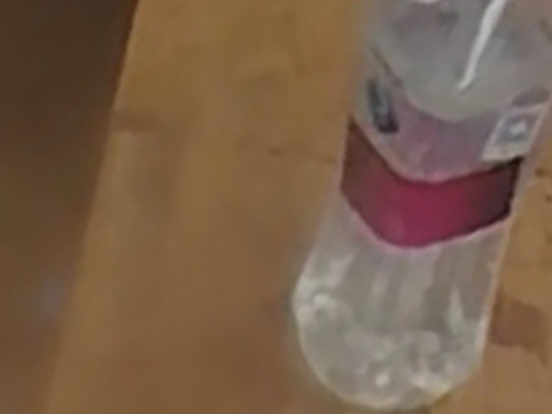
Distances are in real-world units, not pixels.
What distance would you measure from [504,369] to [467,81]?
152 millimetres

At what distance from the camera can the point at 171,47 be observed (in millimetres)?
671

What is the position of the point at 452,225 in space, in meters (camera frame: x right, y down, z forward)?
(0.053, 0.006, 0.495)

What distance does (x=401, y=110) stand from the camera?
46.8 cm

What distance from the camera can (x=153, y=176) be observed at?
622 mm

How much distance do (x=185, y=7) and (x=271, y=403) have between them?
0.210 meters

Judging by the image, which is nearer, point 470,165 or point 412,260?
point 470,165

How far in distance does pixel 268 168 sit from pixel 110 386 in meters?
0.126

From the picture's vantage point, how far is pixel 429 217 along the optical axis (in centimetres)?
49.0

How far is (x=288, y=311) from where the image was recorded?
1.890ft

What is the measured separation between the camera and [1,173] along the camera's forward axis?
1.770 metres

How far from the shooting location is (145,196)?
2.015ft

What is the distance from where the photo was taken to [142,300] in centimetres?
58.0

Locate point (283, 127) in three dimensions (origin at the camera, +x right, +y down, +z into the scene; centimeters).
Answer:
(0.3, -3.2, 65.4)

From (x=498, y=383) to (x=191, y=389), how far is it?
0.107 m

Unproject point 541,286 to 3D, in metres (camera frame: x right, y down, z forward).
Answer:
(0.098, 0.029, 0.611)

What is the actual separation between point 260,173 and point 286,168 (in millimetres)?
12

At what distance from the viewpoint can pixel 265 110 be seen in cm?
65.6

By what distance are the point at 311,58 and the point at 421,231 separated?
20.4 centimetres
